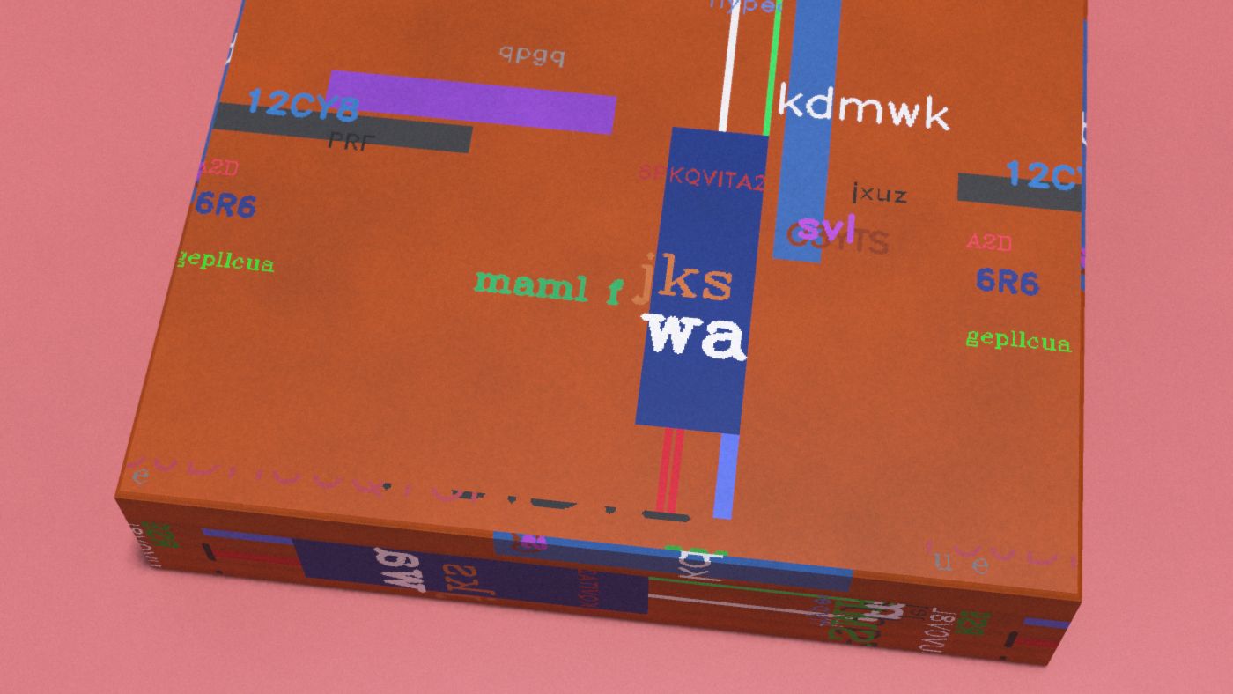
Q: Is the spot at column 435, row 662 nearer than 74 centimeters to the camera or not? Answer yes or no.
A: yes
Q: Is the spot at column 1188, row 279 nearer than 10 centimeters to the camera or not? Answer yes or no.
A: no
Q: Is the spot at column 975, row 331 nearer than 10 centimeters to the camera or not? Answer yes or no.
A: no
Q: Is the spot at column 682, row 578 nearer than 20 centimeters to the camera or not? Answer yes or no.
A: no
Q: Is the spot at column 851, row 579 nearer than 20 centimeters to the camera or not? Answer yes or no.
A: no
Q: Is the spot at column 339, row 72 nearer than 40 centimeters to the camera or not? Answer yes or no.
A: yes
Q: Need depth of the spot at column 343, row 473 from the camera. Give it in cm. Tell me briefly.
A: Maybe 28.4 centimeters.
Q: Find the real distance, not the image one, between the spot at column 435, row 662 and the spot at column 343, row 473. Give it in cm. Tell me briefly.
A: Close to 3.5 centimeters.
